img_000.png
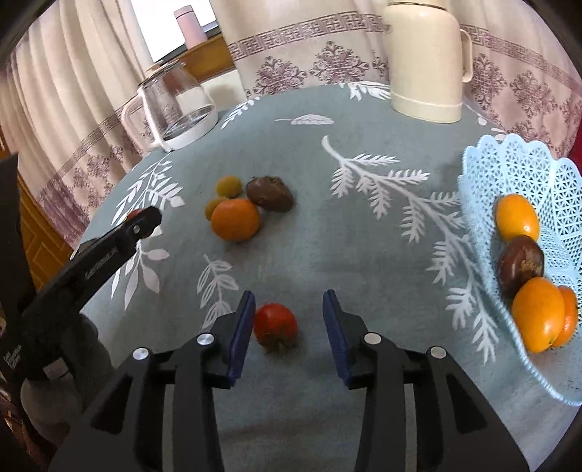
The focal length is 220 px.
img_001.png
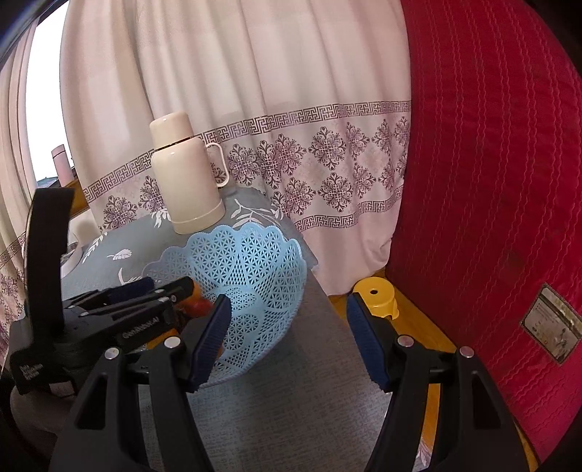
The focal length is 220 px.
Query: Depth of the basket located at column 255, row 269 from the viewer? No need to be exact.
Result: Approx. 27 cm.
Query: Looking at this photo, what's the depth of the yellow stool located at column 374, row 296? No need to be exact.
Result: Approx. 91 cm.
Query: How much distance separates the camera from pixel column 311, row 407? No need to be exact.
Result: Approx. 13 cm.
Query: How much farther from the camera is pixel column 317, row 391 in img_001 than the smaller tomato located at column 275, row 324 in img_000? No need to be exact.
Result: 3 cm.
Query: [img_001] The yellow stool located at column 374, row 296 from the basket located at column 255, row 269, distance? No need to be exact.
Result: Approx. 80 cm.
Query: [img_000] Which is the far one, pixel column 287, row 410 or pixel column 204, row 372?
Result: Pixel column 287, row 410.
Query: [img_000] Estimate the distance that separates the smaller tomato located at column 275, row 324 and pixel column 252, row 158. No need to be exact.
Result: Approx. 22 cm.
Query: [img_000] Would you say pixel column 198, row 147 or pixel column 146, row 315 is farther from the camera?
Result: Pixel column 198, row 147.
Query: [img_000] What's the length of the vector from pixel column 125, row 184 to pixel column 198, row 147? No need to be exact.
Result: Approx. 19 cm.
